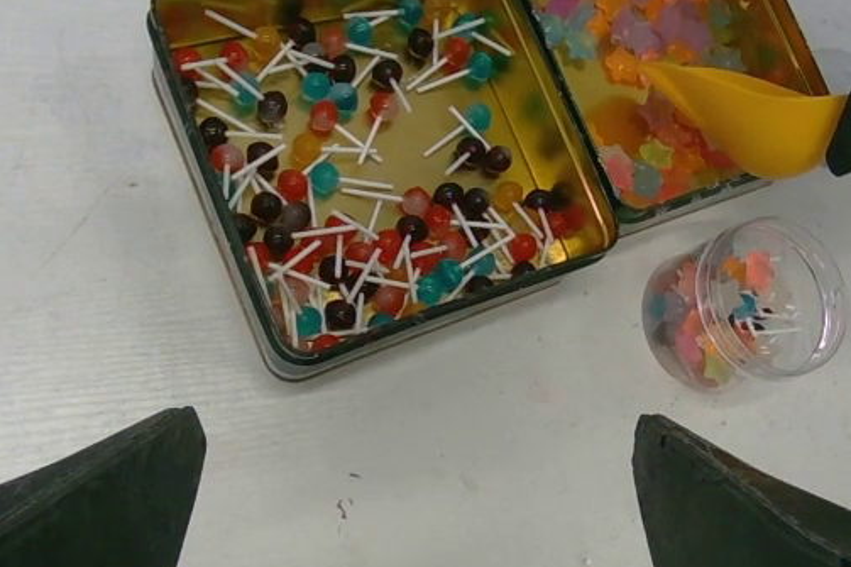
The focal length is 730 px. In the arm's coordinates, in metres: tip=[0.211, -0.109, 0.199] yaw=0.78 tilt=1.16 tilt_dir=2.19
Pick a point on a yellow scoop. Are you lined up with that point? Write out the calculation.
Yellow scoop: at (770, 124)
Where the gripper would land if it went straight down: (285, 481)
Gap right in the picture ≈ 0.201 m
Gap up in the picture ≈ 0.163 m
Picture right, in the arm's axes = (cos(yaw), sin(yaw)) = (cos(0.78), sin(0.78)) = (0.711, 0.703)
Picture up, in the arm's axes = (-sin(yaw), cos(yaw)) = (-0.703, 0.711)
Move = gap right × picture right + gap up × picture up = 0.201 × (0.711, 0.703) + 0.163 × (-0.703, 0.711) = (0.028, 0.257) m
Goal = tip + move = (0.211, -0.109) + (0.028, 0.257) = (0.239, 0.148) m
Length of the move = √(0.028² + 0.257²) = 0.259 m
Lined up (within 0.02 m)? 0.259 ≥ 0.02, so no
